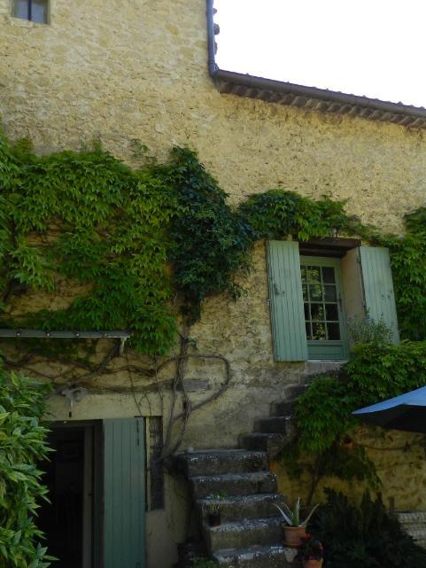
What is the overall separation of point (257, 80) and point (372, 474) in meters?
5.44

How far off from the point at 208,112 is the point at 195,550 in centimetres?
542

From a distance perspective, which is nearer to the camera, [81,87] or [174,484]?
[174,484]

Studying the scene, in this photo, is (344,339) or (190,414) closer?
(190,414)

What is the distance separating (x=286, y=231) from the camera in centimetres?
703

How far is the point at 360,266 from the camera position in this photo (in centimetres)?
731

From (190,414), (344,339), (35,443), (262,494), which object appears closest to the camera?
(35,443)

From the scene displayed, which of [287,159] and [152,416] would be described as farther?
[287,159]

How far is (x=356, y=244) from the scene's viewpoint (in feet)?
24.5

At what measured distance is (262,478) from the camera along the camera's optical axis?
5113 mm

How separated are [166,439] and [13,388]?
2292 millimetres

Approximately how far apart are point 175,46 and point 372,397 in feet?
17.4

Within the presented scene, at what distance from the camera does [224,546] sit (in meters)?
4.37

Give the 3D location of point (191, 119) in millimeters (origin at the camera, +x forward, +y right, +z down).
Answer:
(7136, -282, -2199)

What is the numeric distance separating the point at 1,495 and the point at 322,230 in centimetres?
529

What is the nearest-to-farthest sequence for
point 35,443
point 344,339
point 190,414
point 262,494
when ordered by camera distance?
point 35,443 → point 262,494 → point 190,414 → point 344,339

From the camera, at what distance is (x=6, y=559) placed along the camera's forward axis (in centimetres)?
310

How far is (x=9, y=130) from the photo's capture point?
6.32m

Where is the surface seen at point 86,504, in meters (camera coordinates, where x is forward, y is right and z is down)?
(6.89, -1.68, 2.94)

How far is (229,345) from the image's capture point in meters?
6.47

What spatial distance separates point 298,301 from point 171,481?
9.11 feet

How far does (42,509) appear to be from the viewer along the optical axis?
8.88 m

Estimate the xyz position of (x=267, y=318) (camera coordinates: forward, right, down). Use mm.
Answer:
(6738, 710, 450)
